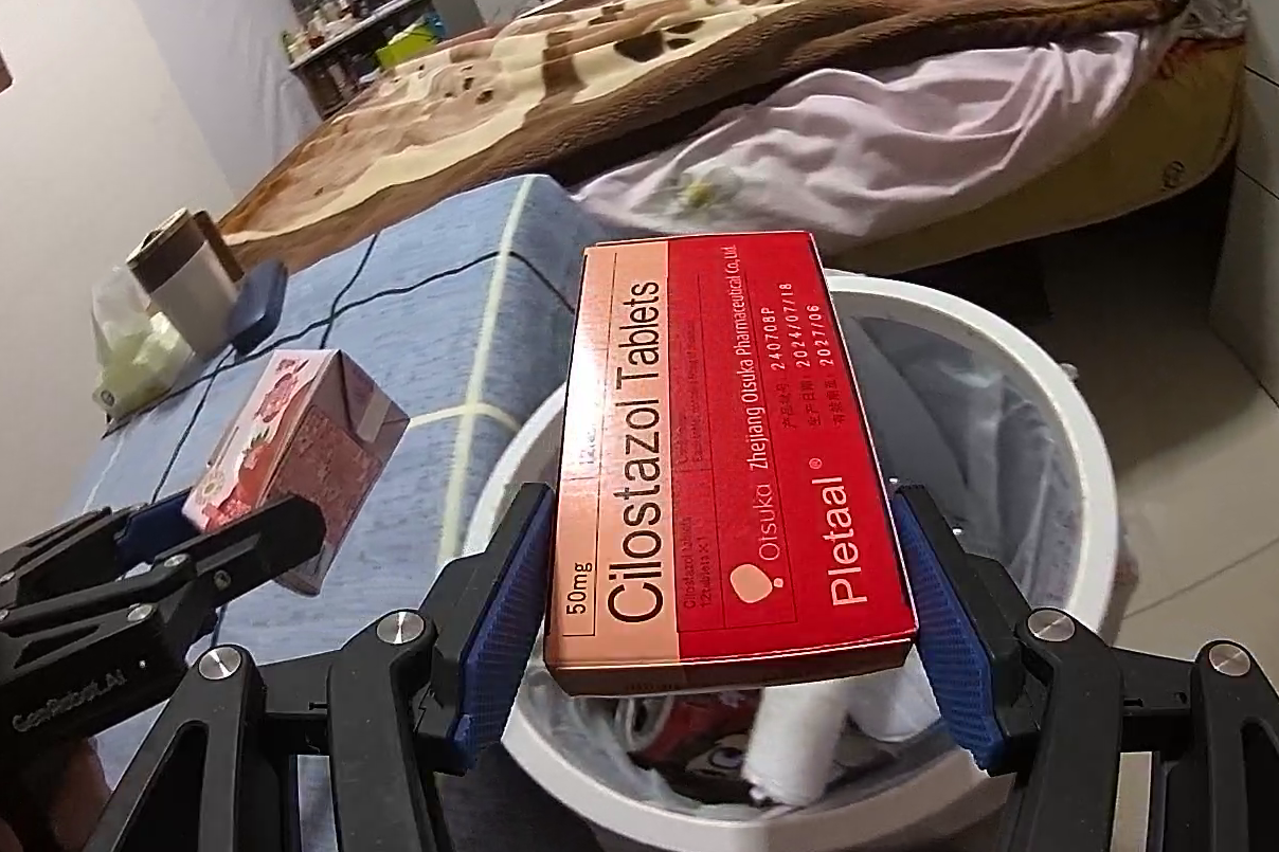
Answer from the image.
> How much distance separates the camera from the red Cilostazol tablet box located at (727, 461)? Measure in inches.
4.7 in from the camera.
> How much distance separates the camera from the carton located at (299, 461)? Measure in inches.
6.1 in from the camera.
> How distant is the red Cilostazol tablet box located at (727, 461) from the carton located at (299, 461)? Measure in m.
I'd say 0.127 m.
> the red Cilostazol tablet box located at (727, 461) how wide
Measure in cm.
I'd say 5.9 cm.
